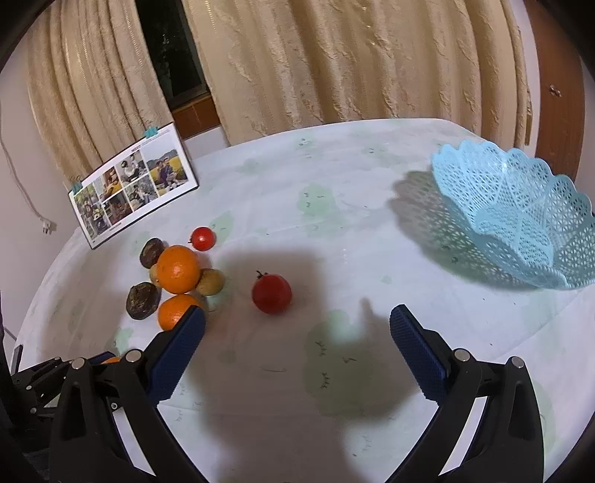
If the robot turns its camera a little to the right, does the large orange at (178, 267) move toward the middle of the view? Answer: no
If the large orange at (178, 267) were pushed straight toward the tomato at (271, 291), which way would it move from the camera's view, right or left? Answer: right
